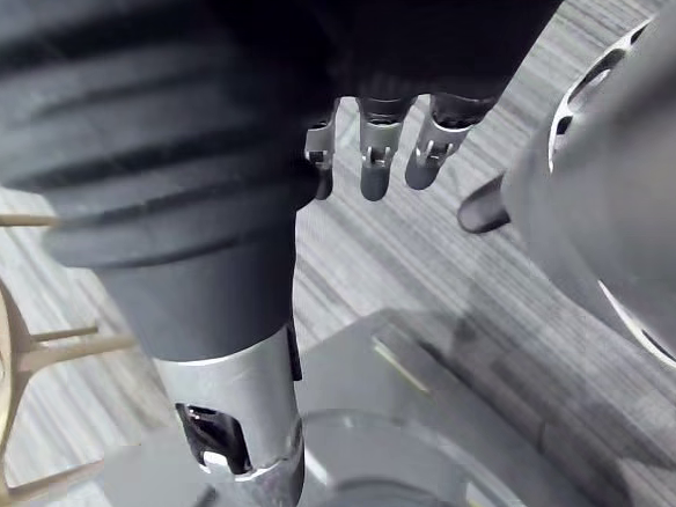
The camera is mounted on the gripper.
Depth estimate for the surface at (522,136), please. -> Approximately 57.7cm.
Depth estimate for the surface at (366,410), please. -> Approximately 37.8cm.
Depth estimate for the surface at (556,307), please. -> Approximately 54.3cm.
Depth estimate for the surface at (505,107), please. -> Approximately 58.3cm.
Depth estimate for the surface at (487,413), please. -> Approximately 55.4cm.
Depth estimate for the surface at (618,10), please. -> Approximately 53.9cm.
